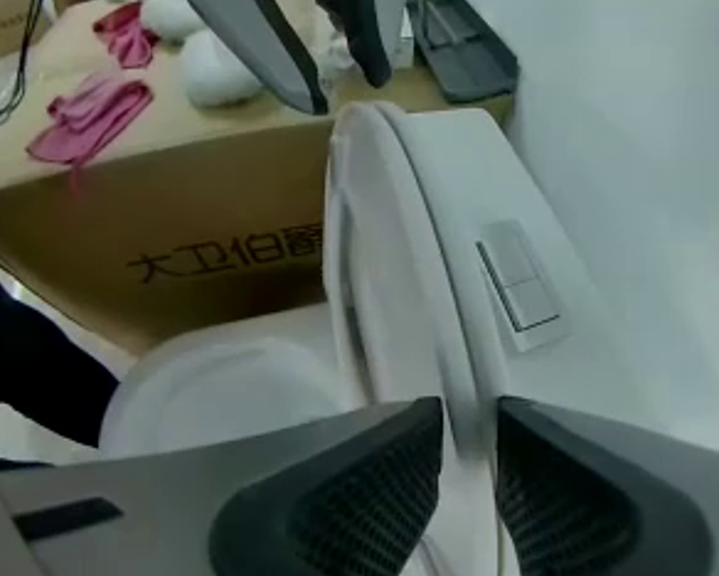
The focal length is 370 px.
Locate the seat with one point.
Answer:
(400,286)

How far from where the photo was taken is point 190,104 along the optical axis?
17.74 inches

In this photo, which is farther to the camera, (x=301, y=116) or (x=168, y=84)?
(x=168, y=84)

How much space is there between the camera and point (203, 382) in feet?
1.968

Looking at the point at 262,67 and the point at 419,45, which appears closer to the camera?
the point at 262,67

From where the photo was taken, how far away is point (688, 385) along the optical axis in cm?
25.0

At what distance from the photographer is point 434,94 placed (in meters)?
0.436

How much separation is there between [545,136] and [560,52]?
0.344 feet

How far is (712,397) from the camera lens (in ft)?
0.735

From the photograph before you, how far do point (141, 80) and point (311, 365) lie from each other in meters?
0.477

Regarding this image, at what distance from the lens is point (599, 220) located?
32.1 centimetres

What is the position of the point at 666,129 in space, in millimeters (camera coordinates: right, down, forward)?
(232, -117, 202)

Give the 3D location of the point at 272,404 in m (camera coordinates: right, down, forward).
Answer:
(-0.131, 0.171, 0.571)

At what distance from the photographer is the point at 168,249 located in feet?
1.866

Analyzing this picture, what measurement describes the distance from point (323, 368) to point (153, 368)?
28.6cm

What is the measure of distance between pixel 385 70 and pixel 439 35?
419 millimetres

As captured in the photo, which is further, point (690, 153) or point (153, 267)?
point (153, 267)

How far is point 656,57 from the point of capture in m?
0.186
